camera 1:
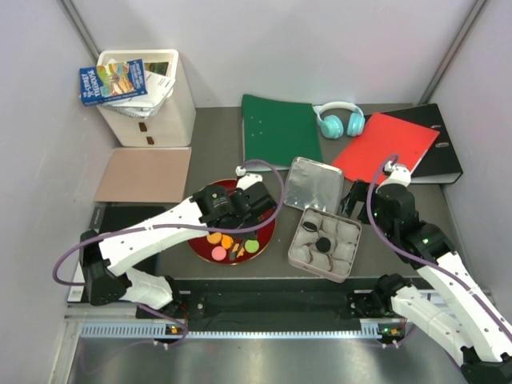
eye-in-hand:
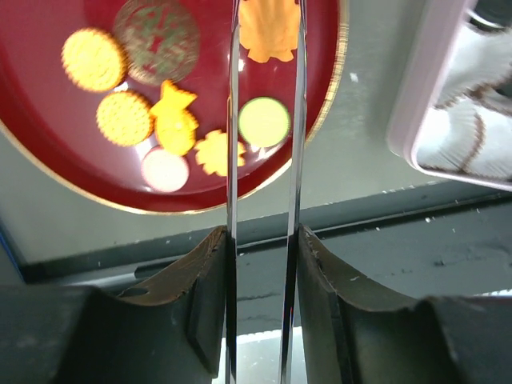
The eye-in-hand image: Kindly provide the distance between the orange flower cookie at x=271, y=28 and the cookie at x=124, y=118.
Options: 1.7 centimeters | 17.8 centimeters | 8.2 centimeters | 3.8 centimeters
17.8 centimeters
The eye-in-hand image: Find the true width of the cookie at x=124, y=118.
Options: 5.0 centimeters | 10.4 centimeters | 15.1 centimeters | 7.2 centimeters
5.0 centimeters
